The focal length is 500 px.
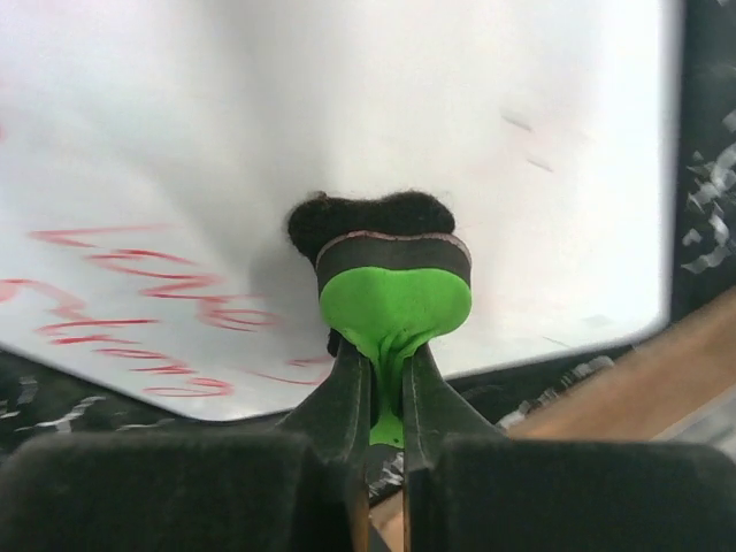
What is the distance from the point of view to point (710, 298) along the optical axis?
0.301 m

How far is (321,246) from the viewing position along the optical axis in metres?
0.125

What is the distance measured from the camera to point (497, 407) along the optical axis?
0.956 feet

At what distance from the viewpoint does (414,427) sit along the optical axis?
81mm

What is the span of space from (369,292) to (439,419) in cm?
3.8

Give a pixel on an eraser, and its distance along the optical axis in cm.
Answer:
[395,303], 11.5 cm

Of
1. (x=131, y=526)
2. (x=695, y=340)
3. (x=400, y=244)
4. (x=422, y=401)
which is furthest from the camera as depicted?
(x=695, y=340)

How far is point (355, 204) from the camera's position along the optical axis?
0.120 metres

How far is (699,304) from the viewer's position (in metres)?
0.301

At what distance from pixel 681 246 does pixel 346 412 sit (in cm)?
27.6

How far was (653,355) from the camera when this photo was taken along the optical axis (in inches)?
11.63

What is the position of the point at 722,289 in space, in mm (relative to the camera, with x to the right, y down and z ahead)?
(225, 8, 301)

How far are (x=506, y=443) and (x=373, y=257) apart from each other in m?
0.082

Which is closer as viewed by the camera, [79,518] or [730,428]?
[79,518]

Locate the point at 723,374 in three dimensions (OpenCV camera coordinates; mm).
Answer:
(231, 64, 307)

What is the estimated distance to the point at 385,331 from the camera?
0.118m

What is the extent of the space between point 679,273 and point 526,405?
0.123 meters

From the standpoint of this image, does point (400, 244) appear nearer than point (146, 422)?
Yes
